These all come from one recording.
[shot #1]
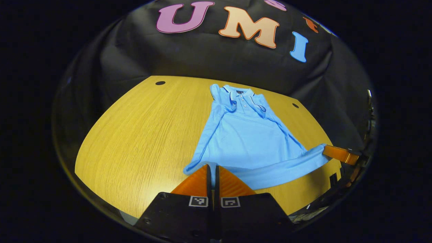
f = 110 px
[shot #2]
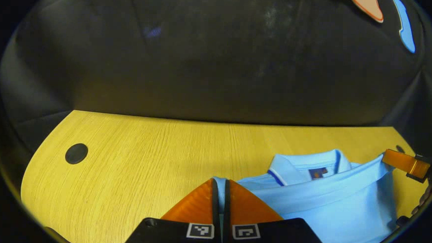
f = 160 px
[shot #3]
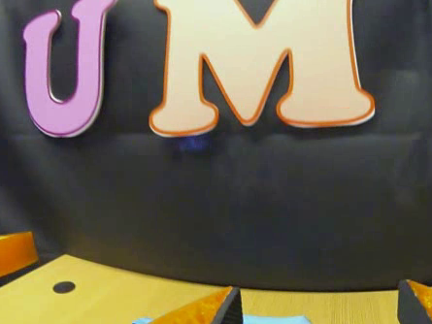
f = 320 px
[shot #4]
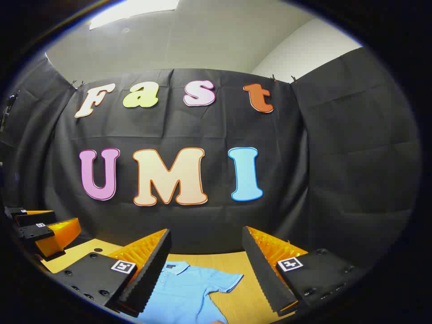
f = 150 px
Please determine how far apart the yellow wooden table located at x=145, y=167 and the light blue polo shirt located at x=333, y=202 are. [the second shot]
27.3 centimeters
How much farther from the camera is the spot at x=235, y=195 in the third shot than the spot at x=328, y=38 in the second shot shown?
33.1 centimeters
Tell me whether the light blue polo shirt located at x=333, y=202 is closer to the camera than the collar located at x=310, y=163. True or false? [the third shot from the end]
True
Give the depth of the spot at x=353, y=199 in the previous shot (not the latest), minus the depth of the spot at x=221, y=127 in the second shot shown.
15.2 centimeters
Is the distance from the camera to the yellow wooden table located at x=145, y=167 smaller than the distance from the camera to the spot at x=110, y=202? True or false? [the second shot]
False
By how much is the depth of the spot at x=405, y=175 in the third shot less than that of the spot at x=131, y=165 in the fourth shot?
21.3 centimeters
